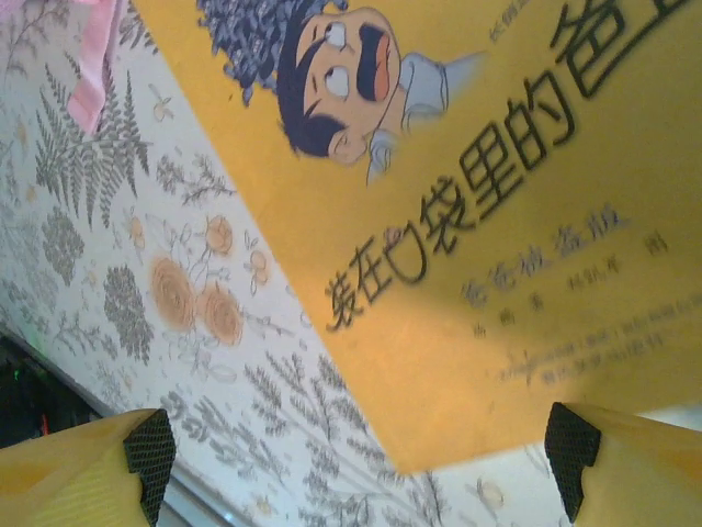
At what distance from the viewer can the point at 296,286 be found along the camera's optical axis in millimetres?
148

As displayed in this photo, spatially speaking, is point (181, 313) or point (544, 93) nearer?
point (544, 93)

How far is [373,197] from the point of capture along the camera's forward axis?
12.1 centimetres

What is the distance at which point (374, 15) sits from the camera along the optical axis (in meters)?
0.109

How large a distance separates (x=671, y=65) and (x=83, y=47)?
0.855 ft

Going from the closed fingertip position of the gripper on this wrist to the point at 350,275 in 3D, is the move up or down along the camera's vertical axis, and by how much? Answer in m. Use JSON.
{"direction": "up", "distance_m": 0.032}

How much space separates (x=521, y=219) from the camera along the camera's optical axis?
9.7 centimetres

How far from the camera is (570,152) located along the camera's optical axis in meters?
0.089

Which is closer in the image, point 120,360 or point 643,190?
point 643,190

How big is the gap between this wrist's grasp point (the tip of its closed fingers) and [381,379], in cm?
4.1

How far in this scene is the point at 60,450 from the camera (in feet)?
0.234

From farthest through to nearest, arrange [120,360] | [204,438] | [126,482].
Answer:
[120,360] > [204,438] > [126,482]

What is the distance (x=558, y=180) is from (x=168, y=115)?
170 mm

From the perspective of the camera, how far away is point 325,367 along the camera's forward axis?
0.166 m

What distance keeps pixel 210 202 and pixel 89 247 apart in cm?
13.9

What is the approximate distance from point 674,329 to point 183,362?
218 millimetres

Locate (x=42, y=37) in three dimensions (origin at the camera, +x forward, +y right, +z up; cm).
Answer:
(25.0, -18.4, 13.3)

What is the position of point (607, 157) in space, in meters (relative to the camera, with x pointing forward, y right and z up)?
(0.085, 0.051, 0.021)

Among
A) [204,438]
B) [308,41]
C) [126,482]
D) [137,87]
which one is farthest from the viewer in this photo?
[204,438]

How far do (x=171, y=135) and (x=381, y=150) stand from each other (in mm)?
122

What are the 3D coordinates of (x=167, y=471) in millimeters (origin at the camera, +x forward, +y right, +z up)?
(92, -41, -45)

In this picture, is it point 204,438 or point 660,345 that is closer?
point 660,345

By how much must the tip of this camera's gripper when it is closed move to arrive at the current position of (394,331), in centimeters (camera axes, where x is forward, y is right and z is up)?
(3.3, 1.1, 1.6)

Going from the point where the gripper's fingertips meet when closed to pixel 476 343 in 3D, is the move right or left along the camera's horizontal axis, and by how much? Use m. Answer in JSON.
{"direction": "right", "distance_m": 0.031}

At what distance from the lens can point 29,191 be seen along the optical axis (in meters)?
0.318

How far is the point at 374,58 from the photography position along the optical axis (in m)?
0.111

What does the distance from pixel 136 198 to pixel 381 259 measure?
162 millimetres
